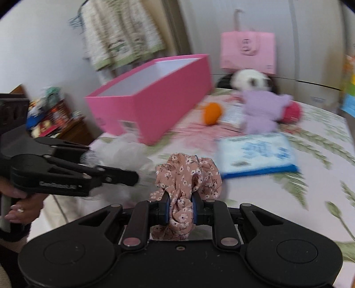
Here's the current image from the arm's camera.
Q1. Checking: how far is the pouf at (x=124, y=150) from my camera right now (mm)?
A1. 173

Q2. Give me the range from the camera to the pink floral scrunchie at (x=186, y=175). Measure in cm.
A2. 13.1

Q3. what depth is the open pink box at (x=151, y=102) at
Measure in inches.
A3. 10.8

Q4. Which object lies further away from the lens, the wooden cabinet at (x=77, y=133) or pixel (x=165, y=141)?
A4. wooden cabinet at (x=77, y=133)

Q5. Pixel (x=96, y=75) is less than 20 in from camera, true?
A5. no

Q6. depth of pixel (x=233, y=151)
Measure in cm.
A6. 23.5

